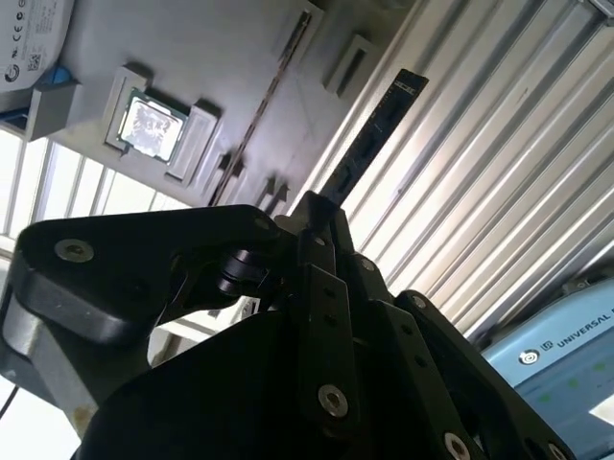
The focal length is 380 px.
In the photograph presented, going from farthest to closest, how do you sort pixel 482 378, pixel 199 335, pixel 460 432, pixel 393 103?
pixel 199 335 > pixel 393 103 > pixel 482 378 > pixel 460 432

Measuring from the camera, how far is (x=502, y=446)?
0.077m

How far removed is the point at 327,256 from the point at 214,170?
0.556ft

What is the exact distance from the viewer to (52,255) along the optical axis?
0.069 metres

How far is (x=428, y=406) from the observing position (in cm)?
6.8

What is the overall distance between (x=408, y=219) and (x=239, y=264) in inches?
8.50

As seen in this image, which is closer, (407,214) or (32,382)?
(32,382)

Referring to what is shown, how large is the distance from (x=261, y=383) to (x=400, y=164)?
0.761 feet

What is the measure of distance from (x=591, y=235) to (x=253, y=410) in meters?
0.340

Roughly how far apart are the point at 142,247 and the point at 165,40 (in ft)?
0.633

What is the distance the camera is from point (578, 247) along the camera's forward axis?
30.9cm

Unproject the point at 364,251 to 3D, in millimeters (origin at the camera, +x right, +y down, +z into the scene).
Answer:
(47, 18, 310)

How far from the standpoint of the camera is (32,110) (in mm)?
210

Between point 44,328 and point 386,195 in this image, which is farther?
point 386,195

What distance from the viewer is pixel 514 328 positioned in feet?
1.095

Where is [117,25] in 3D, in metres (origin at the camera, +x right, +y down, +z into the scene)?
(-0.112, -0.121, 0.222)

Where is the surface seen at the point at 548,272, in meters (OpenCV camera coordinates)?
(0.207, 0.037, 0.321)

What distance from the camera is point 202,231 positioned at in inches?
3.73

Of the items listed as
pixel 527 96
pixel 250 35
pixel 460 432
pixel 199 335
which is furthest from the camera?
pixel 199 335

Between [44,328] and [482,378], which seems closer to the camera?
[44,328]

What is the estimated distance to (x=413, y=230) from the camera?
0.301 metres

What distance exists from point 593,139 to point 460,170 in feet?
0.306

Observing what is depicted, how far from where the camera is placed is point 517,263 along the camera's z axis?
316mm
